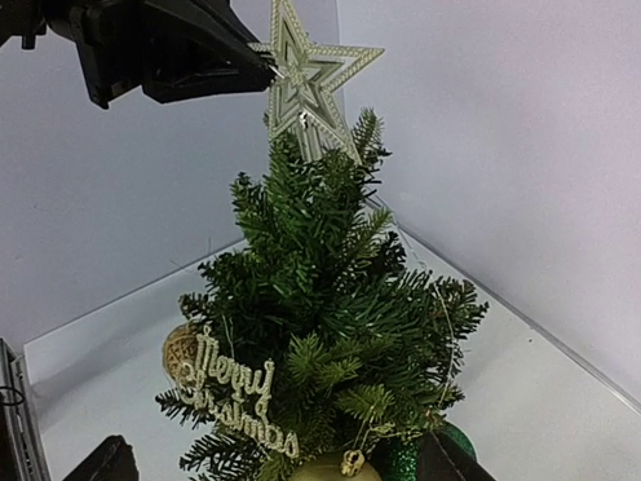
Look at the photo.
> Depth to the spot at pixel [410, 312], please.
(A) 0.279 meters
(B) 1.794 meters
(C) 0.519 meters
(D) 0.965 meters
(A) 0.279 meters
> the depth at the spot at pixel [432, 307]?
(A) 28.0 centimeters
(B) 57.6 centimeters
(A) 28.0 centimeters
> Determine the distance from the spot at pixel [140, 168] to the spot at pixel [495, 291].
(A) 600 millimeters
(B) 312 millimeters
(A) 600 millimeters
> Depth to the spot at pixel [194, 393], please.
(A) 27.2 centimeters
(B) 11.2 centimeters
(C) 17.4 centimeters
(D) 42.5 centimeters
(A) 27.2 centimeters
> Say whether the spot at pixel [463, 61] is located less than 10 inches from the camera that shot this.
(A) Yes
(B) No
(B) No
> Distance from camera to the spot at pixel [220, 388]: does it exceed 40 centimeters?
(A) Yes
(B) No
(B) No
